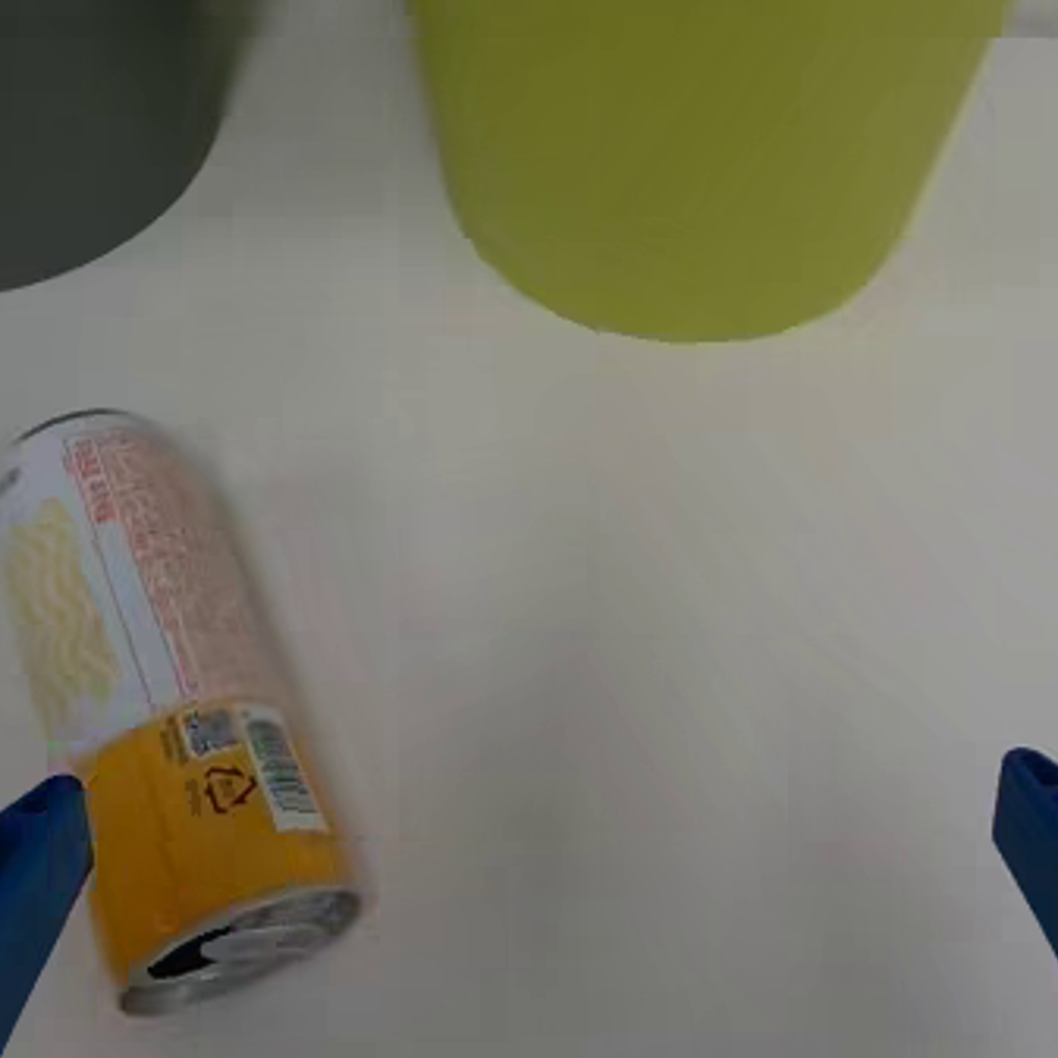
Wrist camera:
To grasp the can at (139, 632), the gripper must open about 2.0 inches.
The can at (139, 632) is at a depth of 10.4 inches.
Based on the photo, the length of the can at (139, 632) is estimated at 5.3 inches.
